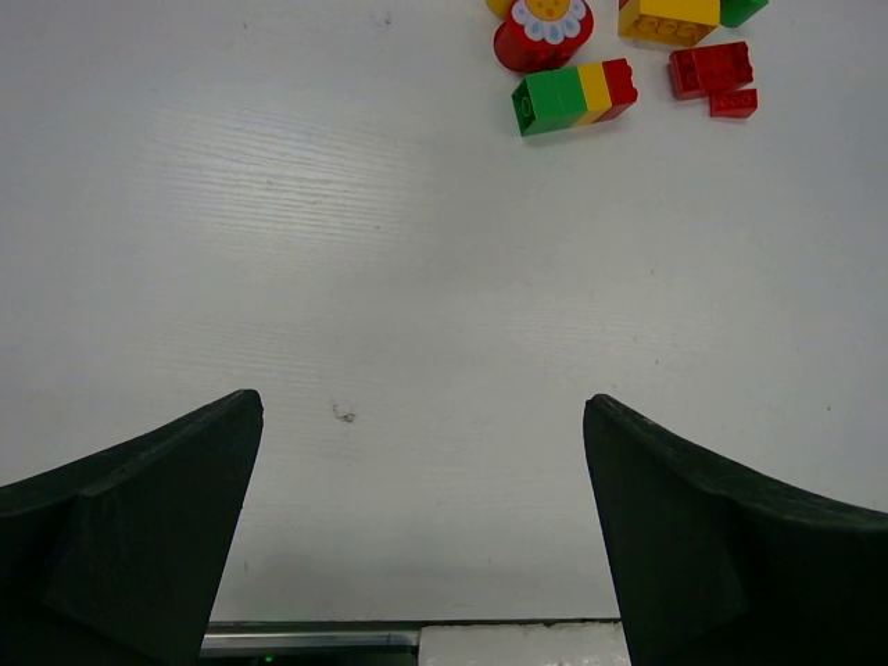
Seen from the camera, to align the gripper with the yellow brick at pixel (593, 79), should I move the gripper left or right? Right
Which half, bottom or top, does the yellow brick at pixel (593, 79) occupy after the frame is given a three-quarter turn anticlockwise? Bottom
